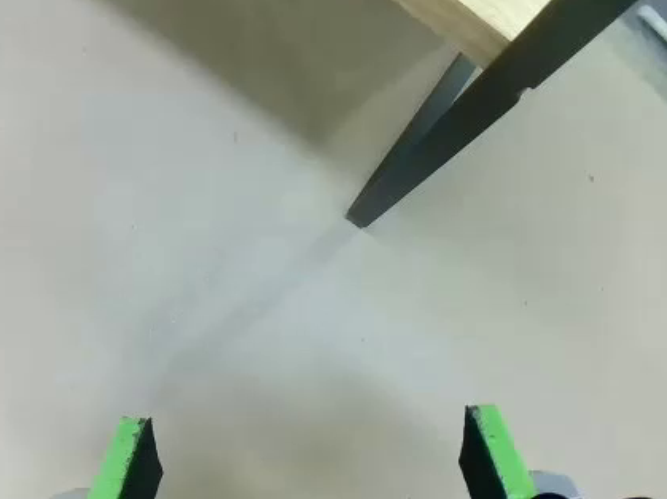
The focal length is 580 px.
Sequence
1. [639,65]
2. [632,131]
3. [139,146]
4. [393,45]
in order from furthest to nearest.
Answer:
[639,65] > [632,131] > [393,45] > [139,146]

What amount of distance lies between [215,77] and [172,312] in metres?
0.116

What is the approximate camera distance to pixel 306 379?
0.831 feet

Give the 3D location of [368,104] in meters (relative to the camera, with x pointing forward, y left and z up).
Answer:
(0.282, -0.018, 0.073)

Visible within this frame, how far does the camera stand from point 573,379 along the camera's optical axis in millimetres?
282

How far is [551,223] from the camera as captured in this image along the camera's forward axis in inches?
11.53

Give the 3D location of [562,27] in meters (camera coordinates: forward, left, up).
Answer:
(0.098, -0.045, 0.042)

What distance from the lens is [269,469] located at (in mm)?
243

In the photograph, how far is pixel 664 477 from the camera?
286 mm

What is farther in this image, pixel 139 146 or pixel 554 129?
pixel 554 129

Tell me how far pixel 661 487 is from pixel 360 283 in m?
0.226

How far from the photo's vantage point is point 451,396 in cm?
26.6

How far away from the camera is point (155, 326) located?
0.798ft

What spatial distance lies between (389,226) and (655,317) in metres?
0.173

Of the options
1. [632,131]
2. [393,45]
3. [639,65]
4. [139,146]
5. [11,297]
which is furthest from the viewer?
[639,65]

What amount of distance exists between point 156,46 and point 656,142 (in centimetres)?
30.1

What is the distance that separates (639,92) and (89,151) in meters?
0.326

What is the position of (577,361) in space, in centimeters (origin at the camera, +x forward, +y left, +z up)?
(28.3, -13.1, -5.9)

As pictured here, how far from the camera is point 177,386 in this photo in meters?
0.241

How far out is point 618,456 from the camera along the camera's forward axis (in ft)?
0.922

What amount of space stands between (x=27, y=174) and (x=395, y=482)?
22.7 cm

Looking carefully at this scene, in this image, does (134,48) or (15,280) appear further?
(134,48)

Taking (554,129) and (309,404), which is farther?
(554,129)
